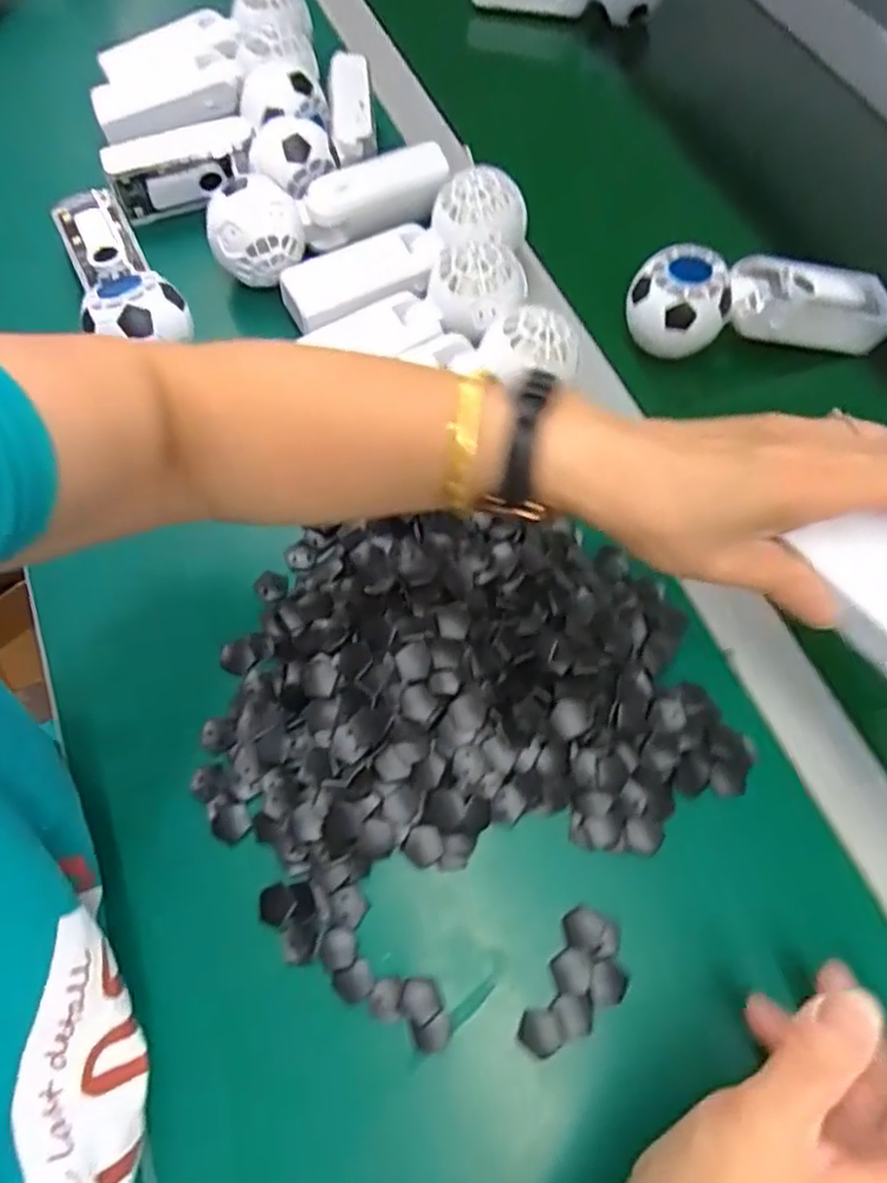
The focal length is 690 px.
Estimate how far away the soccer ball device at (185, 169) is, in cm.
48.3
